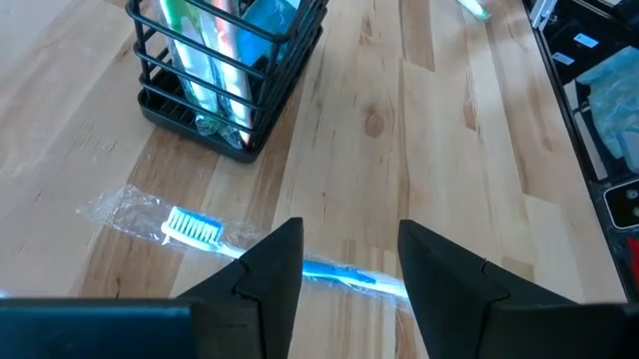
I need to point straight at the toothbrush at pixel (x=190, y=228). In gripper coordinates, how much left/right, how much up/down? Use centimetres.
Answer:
8.1 cm to the left / 2.8 cm down.
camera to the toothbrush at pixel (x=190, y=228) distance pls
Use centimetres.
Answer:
Approx. 17.4 cm.
